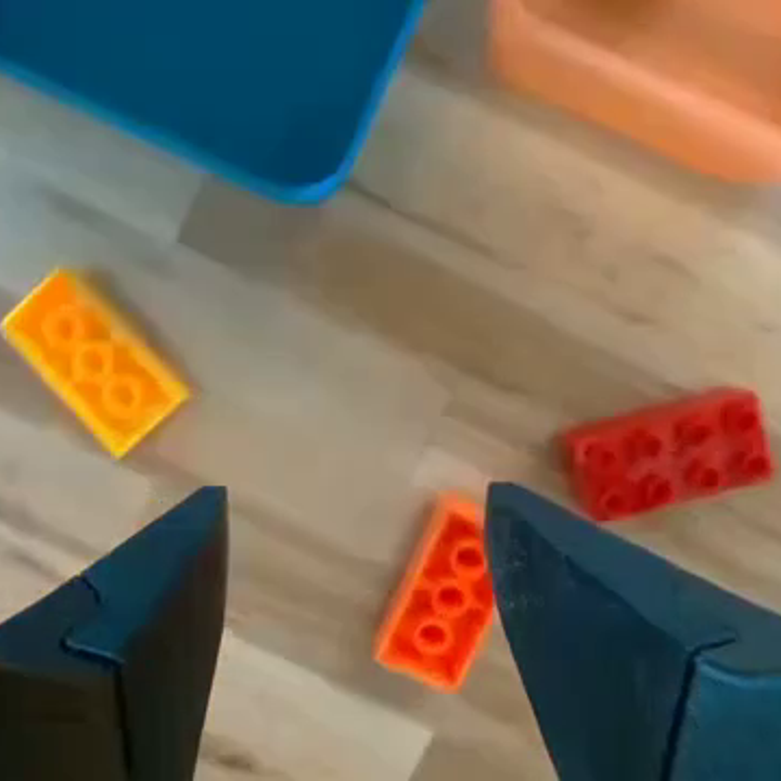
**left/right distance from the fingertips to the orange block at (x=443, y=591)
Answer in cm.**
right by 4.3 centimetres

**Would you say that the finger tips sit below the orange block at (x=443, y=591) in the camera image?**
no

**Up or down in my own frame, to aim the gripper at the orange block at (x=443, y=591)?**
down

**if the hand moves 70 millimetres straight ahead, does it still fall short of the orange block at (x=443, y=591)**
yes

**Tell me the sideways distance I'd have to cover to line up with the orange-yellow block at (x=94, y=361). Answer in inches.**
left by 3.3 inches

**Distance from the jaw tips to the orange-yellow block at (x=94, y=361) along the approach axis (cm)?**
14.6 centimetres

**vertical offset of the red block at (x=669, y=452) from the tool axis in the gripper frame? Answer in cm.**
down by 4.9 centimetres

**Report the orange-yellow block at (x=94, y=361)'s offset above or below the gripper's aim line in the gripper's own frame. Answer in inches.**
down by 0.9 inches

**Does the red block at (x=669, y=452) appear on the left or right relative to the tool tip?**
right

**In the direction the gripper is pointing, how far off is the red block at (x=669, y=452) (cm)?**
12.6 centimetres

